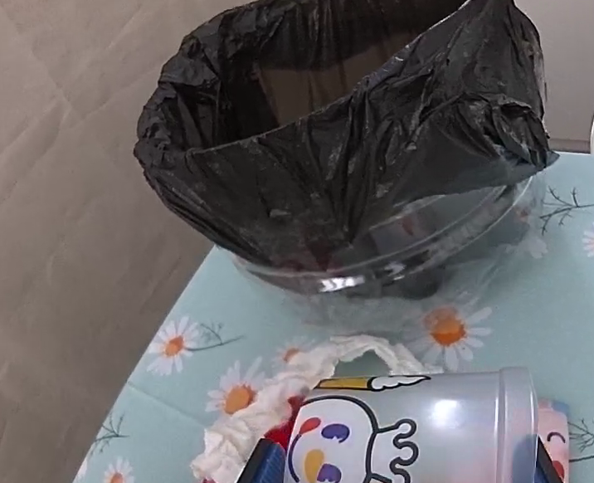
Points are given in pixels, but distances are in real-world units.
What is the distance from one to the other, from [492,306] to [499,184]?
0.349ft

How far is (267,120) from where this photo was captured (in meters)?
0.422

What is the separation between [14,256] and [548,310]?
22.33 inches

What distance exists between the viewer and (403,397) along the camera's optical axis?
4.48 inches

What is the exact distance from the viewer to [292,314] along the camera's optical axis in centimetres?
40.1

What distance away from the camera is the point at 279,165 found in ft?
0.732

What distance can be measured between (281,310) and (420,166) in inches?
8.96

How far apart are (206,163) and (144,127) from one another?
3.60 inches

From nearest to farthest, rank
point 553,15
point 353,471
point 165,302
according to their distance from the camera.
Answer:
point 353,471
point 165,302
point 553,15

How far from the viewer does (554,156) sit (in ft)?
0.778

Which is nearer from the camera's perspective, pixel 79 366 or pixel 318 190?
pixel 318 190

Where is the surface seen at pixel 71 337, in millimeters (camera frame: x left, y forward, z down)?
(299, 617, 113)

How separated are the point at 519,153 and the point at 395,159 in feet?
0.214

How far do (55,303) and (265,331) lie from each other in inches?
13.59

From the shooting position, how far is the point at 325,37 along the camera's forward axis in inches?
15.95

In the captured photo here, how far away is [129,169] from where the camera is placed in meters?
0.670

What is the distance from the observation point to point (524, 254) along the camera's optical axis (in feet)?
1.097

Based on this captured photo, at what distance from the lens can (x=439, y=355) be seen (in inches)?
12.30

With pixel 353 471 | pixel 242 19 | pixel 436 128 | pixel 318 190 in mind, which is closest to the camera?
pixel 353 471

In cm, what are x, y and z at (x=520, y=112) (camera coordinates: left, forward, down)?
(-10.3, 22.2, -6.5)

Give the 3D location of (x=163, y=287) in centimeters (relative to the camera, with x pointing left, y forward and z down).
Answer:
(19.6, 72.6, 6.2)

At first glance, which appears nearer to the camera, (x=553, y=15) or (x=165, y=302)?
(x=165, y=302)

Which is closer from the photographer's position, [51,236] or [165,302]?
[51,236]
